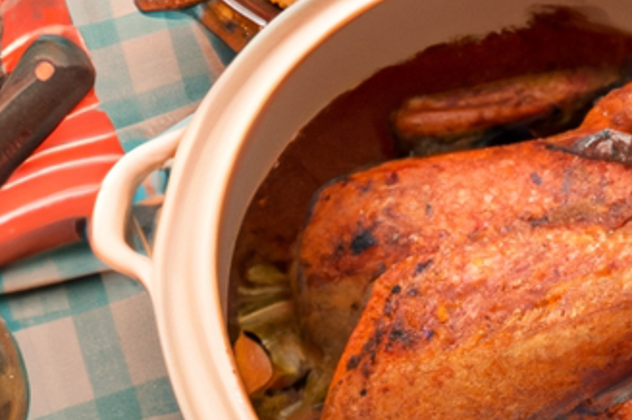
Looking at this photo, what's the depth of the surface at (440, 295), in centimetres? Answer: The surface at (440, 295) sits about 51 cm away.
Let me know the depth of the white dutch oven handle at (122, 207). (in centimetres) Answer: Maybe 52 cm.
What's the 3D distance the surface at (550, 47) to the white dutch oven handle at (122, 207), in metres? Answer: 0.20 m
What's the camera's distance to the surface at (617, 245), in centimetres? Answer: It's about 51 cm away.
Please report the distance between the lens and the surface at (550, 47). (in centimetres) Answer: Estimated at 60 cm.
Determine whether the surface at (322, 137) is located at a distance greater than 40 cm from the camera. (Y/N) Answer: Y
